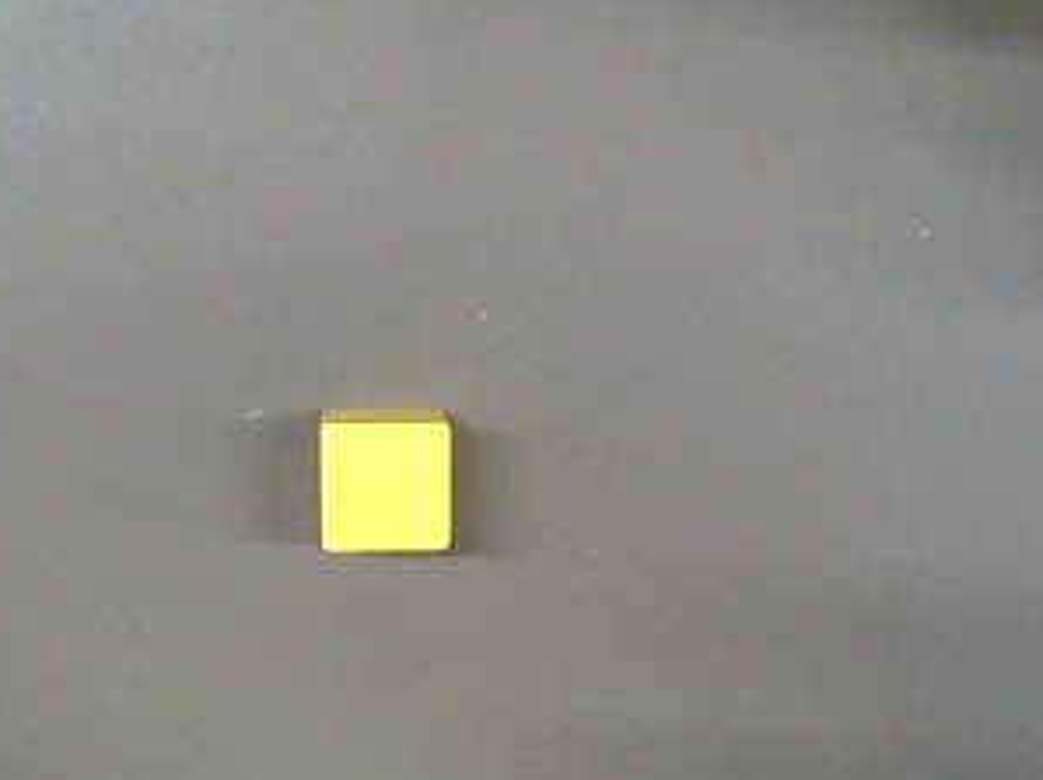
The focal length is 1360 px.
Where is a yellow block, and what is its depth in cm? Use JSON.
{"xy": [383, 459], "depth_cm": 51.4}
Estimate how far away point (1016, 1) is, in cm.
53.7
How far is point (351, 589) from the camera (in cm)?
57.5
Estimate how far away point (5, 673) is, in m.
0.583
